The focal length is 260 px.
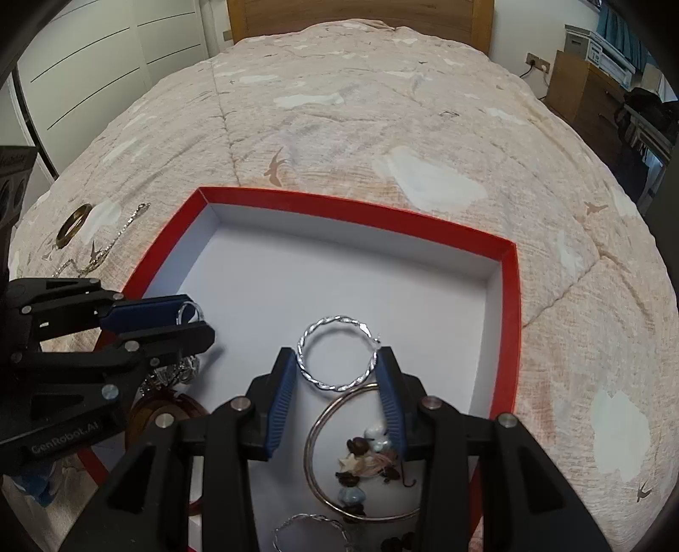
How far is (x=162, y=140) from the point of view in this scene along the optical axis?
290 mm

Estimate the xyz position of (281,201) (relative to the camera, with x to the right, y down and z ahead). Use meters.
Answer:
(-0.032, -0.050, 0.146)

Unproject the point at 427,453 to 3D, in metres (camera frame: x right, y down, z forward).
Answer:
(0.028, 0.051, 0.064)

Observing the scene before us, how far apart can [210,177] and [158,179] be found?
8.4cm

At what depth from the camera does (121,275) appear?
0.156 metres

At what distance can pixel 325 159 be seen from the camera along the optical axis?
218 mm

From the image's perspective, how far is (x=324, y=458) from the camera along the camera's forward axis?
0.336ft

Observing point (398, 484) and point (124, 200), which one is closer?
point (398, 484)

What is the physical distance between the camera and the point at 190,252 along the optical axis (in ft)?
0.542

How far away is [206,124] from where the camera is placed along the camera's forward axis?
0.996 feet

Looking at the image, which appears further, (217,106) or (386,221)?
(217,106)

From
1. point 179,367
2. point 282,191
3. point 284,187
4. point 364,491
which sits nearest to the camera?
point 364,491

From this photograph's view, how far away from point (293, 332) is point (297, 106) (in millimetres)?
334

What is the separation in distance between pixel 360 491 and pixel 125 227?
0.906 ft

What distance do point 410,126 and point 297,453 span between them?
337 millimetres

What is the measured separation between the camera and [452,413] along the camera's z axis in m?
0.070

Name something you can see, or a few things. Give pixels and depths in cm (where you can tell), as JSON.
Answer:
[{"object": "twisted silver hoop", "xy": [337, 352]}, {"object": "made bed", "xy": [361, 127], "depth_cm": 26.3}]

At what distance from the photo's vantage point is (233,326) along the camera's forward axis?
13.8 cm
